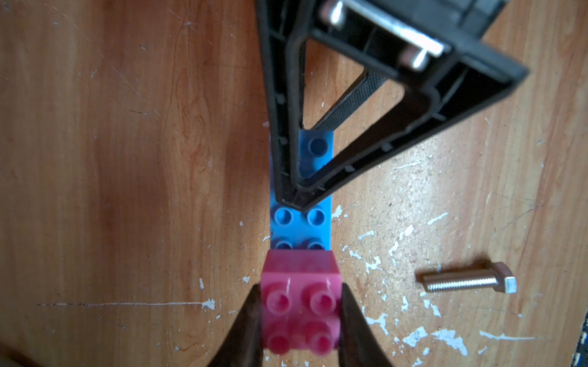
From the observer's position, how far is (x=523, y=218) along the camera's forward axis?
0.587 feet

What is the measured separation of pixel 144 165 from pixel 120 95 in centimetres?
5.9

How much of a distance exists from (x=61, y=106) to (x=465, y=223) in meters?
0.369

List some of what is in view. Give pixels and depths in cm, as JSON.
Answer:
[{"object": "pink brick", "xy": [300, 305], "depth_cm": 7.5}, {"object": "light blue brick", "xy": [300, 222], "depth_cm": 10.1}]

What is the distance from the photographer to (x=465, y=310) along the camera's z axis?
19.0 cm

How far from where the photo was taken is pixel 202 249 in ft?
0.627

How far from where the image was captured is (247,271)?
19.2 cm

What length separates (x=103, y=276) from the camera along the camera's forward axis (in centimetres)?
19.8

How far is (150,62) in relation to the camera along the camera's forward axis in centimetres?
17.4

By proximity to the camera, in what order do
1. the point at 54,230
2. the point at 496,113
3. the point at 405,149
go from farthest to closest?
the point at 54,230 → the point at 496,113 → the point at 405,149

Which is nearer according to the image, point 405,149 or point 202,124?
point 405,149

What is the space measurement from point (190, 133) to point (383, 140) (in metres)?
0.168

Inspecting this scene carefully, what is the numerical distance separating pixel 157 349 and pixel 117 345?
0.134ft

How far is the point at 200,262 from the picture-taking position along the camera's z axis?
0.632 feet

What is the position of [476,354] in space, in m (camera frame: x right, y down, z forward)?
(0.169, 0.157, 0.194)

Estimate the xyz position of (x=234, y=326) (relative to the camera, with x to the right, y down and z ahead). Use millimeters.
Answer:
(-20, 44, 65)

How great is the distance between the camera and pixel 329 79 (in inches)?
6.71

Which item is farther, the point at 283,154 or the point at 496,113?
the point at 496,113
